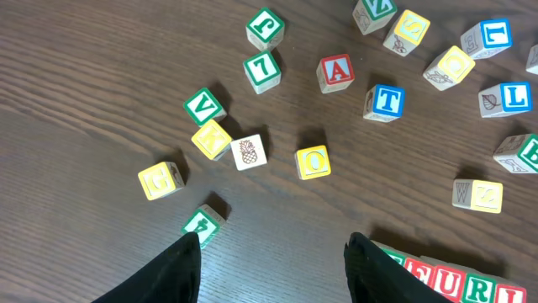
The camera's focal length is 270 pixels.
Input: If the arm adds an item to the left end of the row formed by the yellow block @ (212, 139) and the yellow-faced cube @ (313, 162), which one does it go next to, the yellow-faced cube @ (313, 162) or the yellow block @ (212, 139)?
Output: the yellow block
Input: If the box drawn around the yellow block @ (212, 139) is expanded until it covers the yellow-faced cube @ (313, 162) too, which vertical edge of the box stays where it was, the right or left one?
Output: left
